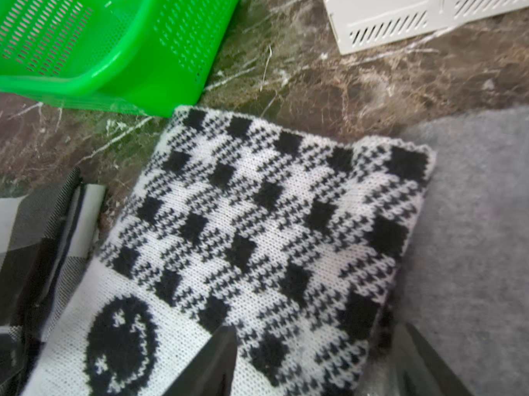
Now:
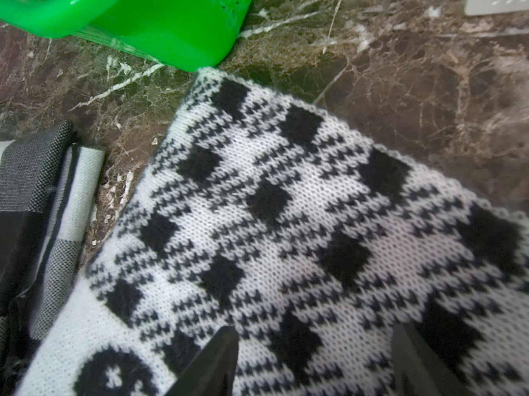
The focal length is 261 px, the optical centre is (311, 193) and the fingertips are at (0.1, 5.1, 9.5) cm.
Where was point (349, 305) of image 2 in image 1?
[271, 219]
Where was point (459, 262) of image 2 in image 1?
[328, 176]
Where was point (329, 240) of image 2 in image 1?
[259, 188]
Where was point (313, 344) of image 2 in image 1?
[251, 247]
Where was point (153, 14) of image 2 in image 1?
[144, 79]
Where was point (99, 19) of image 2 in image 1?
[105, 85]
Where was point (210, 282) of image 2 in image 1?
[186, 231]
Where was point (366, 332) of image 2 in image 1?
[281, 231]
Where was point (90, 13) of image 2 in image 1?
[101, 82]
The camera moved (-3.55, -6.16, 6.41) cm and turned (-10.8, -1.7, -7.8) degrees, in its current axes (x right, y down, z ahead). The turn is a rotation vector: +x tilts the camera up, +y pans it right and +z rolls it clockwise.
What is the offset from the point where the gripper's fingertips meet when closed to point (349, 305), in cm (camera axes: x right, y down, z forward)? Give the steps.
Match in image 1: (271, 219)
Lens distortion: small
Without the rotation = (271, 219) rotated by (10.8, 1.7, 7.8) degrees = (279, 165)
Shift in y = 165 - 305 = -140 px
Pixels from centre = 165 - 193 = -28 px
Depth = (focal length · move down - pixels from centre · move ahead) / shift = (261 · (-6.16) - (-28) · 6.41) / (-140) = (-1607.76 - (-179.48)) / (-140) = -1428.28 / (-140) = 10.2 cm
Right of the camera ≈ 1.5 cm
Down from the camera ≈ 4.1 cm
From the fingertips = (right, down, depth) - fingertips = (1.5, 4.1, 10.2) - (0.1, 5.1, 9.5) = (1.4, -1.0, 0.7) cm
Between the fingers? maybe
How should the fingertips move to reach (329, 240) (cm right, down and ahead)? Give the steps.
Match in image 1: (259, 188)
Lens distortion: small
Without the rotation = (259, 188) rotated by (10.8, 1.7, 7.8) degrees = (270, 132)
Shift in y = 132 - 240 = -108 px
Pixels from centre = 132 - 193 = -61 px
Depth = (focal length · move down - pixels from centre · move ahead) / shift = (261 · (-6.16) - (-61) · 6.41) / (-108) = (-1607.76 - (-391.01)) / (-108) = -1216.75 / (-108) = 11.3 cm
Right of the camera = (x - centre x) · depth / focal length = (329 - 311) · 11.3 / 261 = 0.8 cm
Down from the camera = (y - centre y) · depth / focal length = (240 - 193) · 11.3 / 261 = 2.0 cm
From the fingertips = (right, down, depth) - fingertips = (0.8, 2.0, 11.3) - (0.1, 5.1, 9.5) = (0.7, -3.1, 1.8) cm
Between the fingers? no
